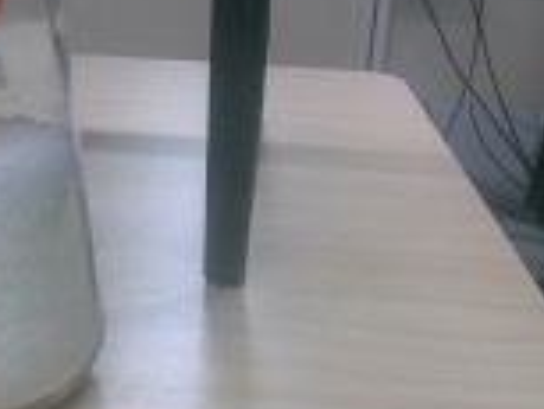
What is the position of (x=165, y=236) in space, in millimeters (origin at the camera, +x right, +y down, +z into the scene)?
(-40, 12, 286)

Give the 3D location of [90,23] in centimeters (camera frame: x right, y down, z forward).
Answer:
(-38.7, -38.3, 166.2)

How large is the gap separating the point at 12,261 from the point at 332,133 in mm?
275

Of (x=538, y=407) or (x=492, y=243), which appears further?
(x=492, y=243)

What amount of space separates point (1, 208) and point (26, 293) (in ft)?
0.066

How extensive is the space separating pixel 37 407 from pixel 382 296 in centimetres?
12.1

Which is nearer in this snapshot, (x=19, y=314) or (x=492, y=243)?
(x=19, y=314)

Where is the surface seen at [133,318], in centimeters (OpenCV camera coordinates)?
(-4.2, 3.4, 23.1)

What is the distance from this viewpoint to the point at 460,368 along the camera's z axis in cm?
21.7

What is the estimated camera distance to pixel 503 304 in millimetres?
254

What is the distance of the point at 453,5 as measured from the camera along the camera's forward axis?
1623mm

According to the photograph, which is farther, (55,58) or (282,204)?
(282,204)

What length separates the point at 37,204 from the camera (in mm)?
162

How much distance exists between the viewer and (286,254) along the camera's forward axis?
0.277m

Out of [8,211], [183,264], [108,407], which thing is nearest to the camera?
[8,211]

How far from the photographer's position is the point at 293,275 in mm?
264

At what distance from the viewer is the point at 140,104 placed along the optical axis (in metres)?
0.446

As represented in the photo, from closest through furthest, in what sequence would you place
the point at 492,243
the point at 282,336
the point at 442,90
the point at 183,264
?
the point at 282,336, the point at 183,264, the point at 492,243, the point at 442,90

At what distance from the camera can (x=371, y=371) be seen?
213 mm

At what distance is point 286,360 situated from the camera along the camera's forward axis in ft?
0.705

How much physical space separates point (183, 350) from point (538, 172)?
136.9 cm

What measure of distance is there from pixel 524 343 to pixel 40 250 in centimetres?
14.6

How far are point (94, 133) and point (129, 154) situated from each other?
0.125ft
